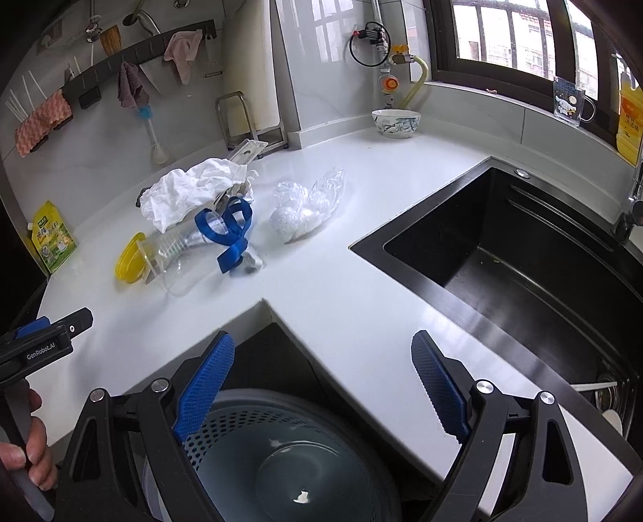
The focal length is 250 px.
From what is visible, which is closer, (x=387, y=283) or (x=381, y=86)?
(x=387, y=283)

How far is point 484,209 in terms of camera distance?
414mm

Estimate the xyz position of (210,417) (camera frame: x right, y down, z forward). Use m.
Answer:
(-0.128, 0.163, 0.225)

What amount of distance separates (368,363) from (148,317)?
227mm

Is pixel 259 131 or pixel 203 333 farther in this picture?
pixel 259 131

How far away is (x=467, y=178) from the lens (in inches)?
13.15

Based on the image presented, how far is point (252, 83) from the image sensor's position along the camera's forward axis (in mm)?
371

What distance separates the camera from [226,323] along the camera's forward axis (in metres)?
0.201

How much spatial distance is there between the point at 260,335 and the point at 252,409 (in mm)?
86

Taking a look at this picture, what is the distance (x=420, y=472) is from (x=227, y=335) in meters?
0.152

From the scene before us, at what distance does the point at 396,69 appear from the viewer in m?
0.464

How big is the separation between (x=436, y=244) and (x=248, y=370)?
302mm

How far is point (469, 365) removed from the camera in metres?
0.143

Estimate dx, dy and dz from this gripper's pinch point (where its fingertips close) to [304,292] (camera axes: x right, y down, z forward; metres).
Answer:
(-0.017, -0.021, 0.084)

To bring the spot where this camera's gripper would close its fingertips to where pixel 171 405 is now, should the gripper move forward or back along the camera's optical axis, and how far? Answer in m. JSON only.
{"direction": "back", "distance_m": 0.067}

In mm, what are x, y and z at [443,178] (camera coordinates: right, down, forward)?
(189, -152, 336)

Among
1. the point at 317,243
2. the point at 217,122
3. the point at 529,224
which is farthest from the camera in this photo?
the point at 217,122

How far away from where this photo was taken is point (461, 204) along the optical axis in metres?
0.329

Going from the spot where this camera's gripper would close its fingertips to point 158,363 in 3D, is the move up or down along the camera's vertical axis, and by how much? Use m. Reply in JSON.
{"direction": "down", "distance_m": 0.044}

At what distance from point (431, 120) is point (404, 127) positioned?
0.473 feet

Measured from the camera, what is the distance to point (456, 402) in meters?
0.066

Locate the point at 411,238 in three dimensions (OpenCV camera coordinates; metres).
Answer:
(0.102, -0.041, 0.271)

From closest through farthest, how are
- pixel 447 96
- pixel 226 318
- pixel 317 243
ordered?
pixel 226 318
pixel 317 243
pixel 447 96

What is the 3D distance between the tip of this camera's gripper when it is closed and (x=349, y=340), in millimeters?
51

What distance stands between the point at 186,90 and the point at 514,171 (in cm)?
80.3

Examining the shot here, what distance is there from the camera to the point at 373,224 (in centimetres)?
26.9

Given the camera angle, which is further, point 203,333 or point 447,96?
point 447,96
